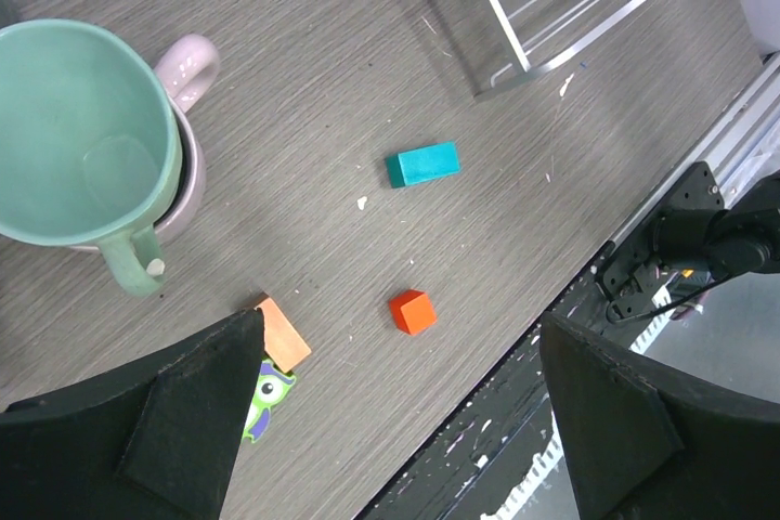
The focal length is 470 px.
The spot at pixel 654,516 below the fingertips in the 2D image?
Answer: yes
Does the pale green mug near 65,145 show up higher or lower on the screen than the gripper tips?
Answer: higher
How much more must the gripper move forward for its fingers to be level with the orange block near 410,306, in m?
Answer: 0.122
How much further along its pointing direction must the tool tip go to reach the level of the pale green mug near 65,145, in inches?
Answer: 4.1
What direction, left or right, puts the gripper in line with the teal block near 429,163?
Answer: right
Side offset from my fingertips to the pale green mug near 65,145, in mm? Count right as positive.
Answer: -162
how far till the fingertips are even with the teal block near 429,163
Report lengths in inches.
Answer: 8.0
